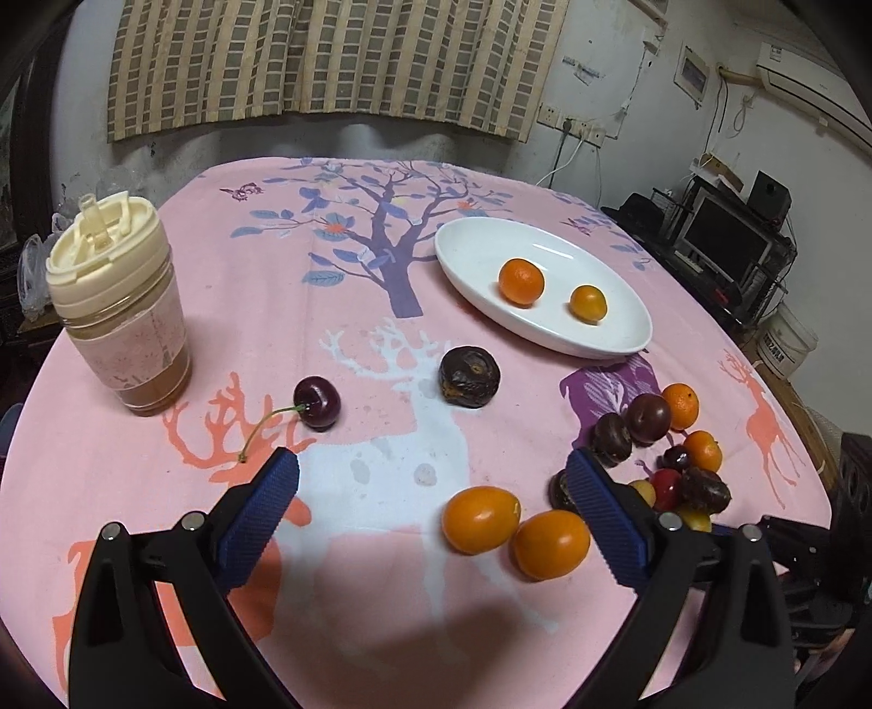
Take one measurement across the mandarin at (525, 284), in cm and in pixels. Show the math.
Physical span ≈ 4.5 cm
Edges: (499, 272), (542, 293)
Span in pixels = sqrt((542 - 499)^2 + (293 - 272)^2) = 48 px
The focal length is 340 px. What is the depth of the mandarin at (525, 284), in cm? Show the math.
Distance from the camera = focal length * physical span / span in pixels = 340 * 4.5 / 48 = 31.9 cm
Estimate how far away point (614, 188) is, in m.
1.22
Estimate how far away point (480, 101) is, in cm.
76.9
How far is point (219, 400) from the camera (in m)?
0.18
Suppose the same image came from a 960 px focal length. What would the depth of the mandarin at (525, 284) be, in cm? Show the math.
Distance from the camera = focal length * physical span / span in pixels = 960 * 4.5 / 48 = 90.0 cm
